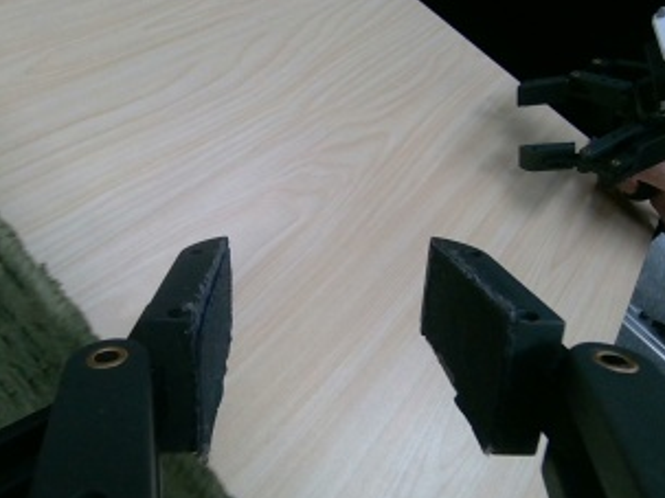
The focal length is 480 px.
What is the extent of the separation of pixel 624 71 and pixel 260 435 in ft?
1.367

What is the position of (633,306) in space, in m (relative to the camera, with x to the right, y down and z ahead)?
(0.798, 0.152, 1.350)

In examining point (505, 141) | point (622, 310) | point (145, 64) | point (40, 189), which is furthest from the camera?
point (505, 141)

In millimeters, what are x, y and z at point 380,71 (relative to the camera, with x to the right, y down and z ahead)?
(43, -164, 443)

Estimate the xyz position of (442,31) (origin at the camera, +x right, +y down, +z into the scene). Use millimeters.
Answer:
(116, -234, 521)

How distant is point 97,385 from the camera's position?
6.0 cm

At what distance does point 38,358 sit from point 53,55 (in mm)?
212

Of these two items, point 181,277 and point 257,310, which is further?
point 257,310

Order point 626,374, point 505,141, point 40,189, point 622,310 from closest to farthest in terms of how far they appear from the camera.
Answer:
point 626,374 < point 40,189 < point 622,310 < point 505,141

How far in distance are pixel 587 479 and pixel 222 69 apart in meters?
0.361

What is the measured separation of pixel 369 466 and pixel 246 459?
0.066 meters

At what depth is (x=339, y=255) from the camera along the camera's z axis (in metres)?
0.314

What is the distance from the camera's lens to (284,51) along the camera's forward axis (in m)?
0.401

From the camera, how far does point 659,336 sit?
4.321ft

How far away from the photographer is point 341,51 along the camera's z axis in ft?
1.422

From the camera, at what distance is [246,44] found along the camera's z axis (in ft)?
1.269

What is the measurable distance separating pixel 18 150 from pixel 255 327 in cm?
17.3

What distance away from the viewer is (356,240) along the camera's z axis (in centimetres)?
32.7

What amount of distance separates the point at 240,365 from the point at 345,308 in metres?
0.077

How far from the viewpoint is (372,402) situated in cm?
27.1

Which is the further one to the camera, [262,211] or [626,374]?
[262,211]

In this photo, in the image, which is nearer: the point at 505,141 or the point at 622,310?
the point at 622,310

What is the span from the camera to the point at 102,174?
0.895 ft
